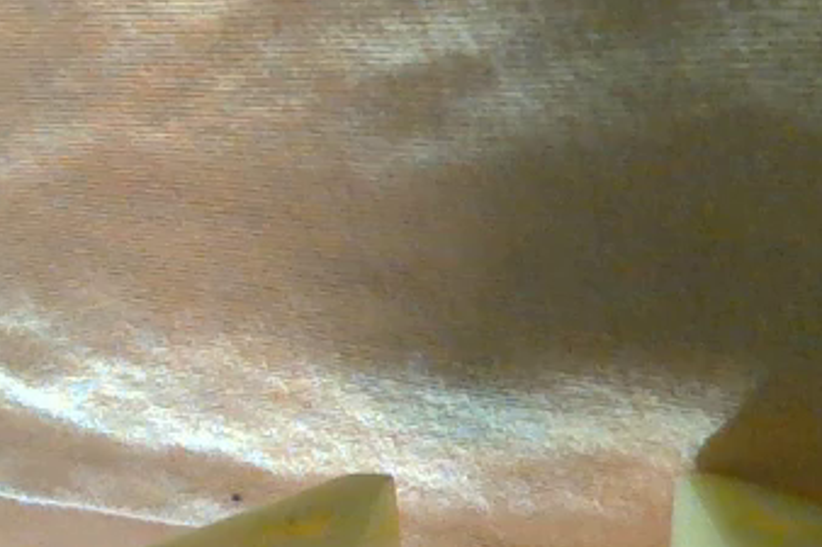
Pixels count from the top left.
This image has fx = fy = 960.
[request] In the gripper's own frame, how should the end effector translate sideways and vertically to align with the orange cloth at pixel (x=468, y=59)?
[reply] 0.2 in left and 1.7 in up
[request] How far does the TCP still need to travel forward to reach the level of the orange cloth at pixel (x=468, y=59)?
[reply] 0.5 in
